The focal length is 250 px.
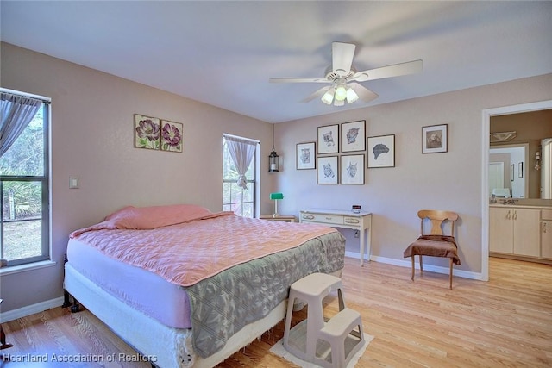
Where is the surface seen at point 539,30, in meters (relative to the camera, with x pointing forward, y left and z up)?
(2.07, -2.16, 1.26)

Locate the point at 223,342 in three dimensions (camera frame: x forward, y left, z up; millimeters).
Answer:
(1470, 303, -923)

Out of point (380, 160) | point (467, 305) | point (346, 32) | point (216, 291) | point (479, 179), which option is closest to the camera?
point (216, 291)

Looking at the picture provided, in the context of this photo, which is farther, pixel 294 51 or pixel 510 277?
pixel 510 277

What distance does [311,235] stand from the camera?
2543mm

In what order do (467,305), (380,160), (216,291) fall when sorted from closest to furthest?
(216,291), (467,305), (380,160)

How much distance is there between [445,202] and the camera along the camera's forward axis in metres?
3.52

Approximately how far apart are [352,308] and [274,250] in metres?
1.17

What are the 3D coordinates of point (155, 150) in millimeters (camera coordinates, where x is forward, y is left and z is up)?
(3357, 1598, 447)

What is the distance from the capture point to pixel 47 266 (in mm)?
2482

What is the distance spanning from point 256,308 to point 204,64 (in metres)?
2.39

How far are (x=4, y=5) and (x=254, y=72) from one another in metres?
1.99

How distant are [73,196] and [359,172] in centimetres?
387

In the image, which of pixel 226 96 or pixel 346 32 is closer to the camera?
pixel 346 32

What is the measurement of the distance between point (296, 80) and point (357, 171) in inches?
93.2

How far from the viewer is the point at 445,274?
347cm

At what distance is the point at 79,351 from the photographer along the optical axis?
6.08 feet

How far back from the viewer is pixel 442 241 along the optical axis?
3.24 m

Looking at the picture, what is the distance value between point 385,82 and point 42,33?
347 centimetres

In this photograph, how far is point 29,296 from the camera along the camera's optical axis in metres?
2.39

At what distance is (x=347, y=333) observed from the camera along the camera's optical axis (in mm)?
1685

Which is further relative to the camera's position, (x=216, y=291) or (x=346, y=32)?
(x=346, y=32)

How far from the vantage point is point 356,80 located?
2463 mm
